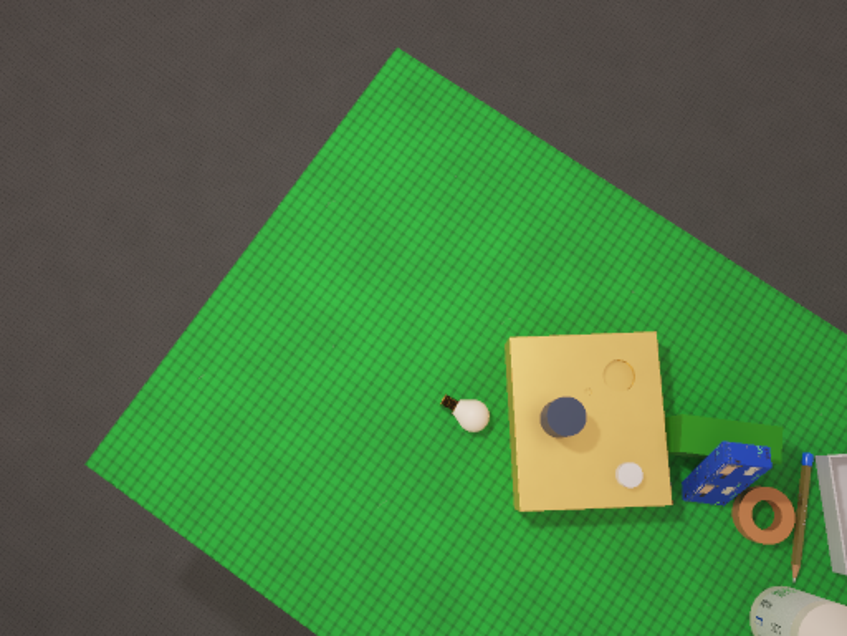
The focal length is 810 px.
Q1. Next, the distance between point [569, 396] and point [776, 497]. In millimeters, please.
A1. 246 mm.

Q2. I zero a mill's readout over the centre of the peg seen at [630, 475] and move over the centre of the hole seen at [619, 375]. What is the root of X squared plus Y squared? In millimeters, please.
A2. 101 mm.

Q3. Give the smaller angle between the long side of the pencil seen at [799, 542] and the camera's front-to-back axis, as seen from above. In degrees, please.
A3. 10 degrees.

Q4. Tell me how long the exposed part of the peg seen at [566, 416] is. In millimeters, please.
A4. 48 mm.

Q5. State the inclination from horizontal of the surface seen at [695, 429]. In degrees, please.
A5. 0 degrees.

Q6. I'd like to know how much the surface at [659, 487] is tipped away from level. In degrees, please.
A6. 0 degrees.

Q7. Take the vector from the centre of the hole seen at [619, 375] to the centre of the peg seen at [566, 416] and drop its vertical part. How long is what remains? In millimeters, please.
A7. 78 mm.

